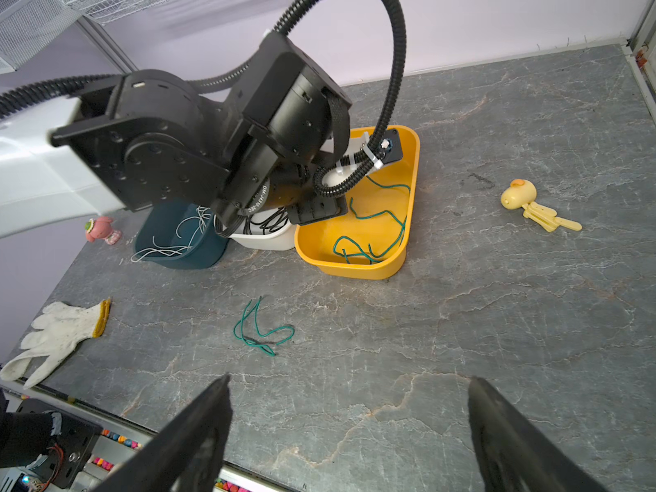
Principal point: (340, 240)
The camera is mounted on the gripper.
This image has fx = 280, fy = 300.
- Output the position of the pale yellow duck toy minus the position of the fingertips, along camera axes x right, y up, z backward, in centimeters.
= (22.9, 10.1, -27.1)
